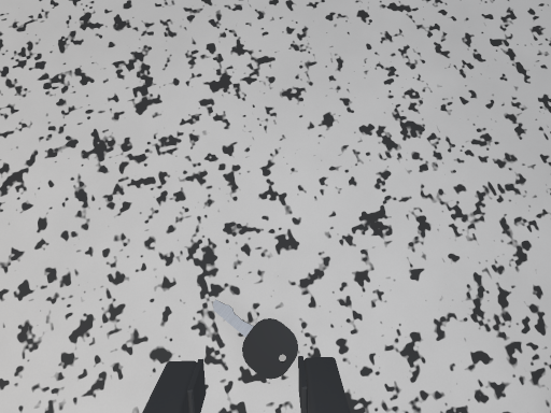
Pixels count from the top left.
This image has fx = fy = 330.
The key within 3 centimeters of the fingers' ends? No
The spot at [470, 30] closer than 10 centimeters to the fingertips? No
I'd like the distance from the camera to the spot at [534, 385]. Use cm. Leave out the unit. 17.7
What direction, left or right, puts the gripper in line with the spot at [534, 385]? right
